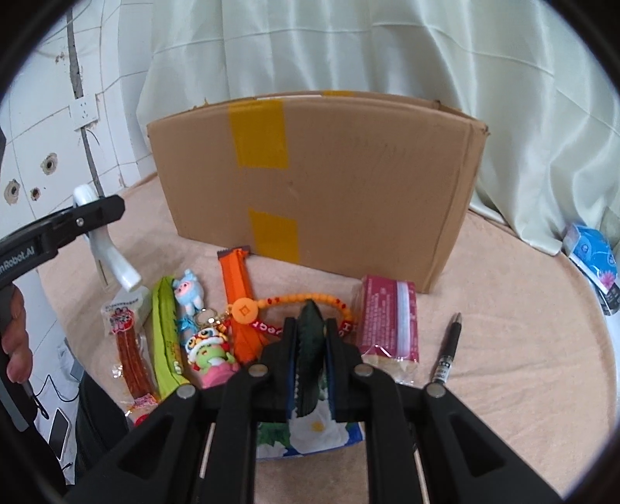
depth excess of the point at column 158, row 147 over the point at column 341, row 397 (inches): 5.7
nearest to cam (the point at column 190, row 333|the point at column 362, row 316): point at column 362, row 316
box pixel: column 348, row 174
